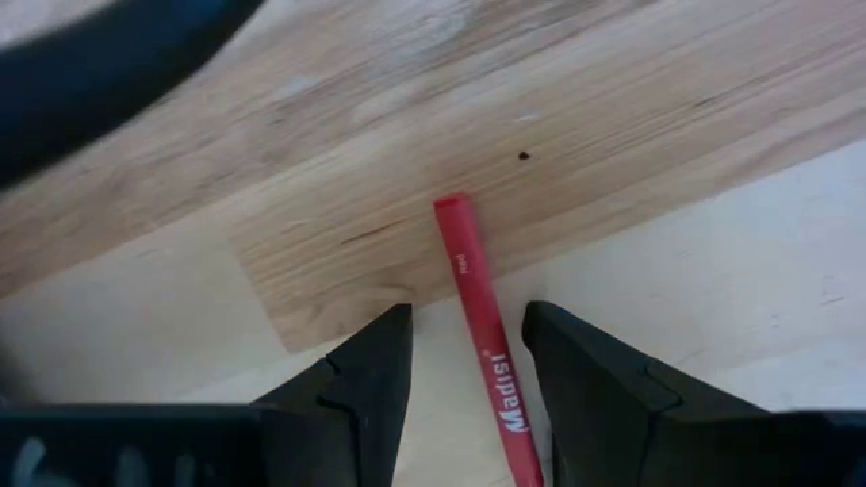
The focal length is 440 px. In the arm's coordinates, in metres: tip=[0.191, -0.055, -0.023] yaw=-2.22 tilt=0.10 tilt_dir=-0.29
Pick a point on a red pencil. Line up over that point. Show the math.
Red pencil: pixel (467, 269)
Where the gripper would land: (476, 324)
Error right in the image ≈ -0.003 m
Error up in the image ≈ 0.018 m
Image right, in the arm's axes = (cos(yaw), sin(yaw)) = (cos(-2.22), sin(-2.22)) = (-0.605, -0.797)
Image up, in the arm's axes = (-sin(yaw), cos(yaw)) = (0.797, -0.605)
Move = error right * image right + error up * image up = -0.003 * (-0.605, -0.797) + 0.018 * (0.797, -0.605) = (0.016, -0.008) m
New position = tip + move = (0.191, -0.055) + (0.016, -0.008) = (0.207, -0.063) m
Length of the move = sqrt(0.016^2 + (-0.008)^2) = 0.018 m
Already lined up (within 0.02 m)? 0.018 < 0.02, so yes
